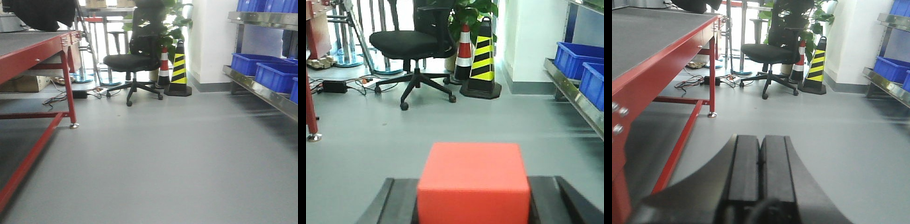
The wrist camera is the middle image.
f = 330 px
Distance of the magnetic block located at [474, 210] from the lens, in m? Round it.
about 0.09 metres
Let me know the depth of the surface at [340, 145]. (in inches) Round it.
about 77 inches
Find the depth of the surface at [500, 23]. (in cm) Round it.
about 324 centimetres
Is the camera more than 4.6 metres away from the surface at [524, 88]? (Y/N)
N
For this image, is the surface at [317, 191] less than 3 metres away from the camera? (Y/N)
Y
